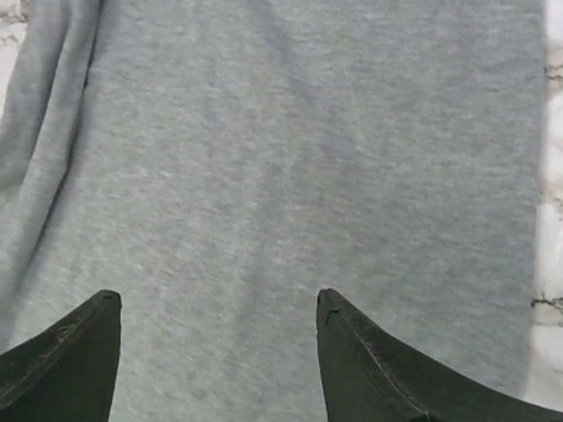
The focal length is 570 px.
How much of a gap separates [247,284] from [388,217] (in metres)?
0.08

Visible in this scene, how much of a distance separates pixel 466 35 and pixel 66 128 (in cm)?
23.7

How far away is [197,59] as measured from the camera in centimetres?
31.6

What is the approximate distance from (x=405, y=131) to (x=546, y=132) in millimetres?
57

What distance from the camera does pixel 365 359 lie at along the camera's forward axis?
3.77 inches

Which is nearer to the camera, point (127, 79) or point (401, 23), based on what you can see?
point (401, 23)

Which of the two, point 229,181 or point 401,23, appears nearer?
point 401,23

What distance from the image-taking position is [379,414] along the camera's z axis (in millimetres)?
82

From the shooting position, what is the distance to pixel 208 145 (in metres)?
0.31

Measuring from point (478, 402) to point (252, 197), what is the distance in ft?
0.73

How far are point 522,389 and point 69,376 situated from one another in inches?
7.55

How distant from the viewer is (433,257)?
24.7 centimetres

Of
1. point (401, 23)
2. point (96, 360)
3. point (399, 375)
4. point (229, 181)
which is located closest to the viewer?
point (399, 375)

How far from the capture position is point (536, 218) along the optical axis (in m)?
0.24

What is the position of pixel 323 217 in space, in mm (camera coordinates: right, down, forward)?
(20, 3, 272)

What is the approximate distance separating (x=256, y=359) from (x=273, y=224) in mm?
68

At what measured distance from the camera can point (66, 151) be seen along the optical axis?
349mm

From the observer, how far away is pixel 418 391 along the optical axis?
0.08 meters

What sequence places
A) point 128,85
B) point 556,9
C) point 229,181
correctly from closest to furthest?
point 556,9 < point 229,181 < point 128,85

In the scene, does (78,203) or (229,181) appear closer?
(229,181)

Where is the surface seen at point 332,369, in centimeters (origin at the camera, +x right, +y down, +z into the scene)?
(1.1, 3.5, 12.4)

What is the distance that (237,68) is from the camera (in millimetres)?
304

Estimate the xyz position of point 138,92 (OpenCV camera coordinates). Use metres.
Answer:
(-0.085, -0.071, 0.333)
